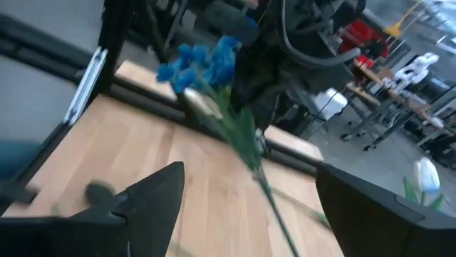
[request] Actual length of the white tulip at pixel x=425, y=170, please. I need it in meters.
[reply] It measures roughly 0.046 m.
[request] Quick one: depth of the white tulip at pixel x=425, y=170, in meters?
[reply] Its depth is about 0.320 m.
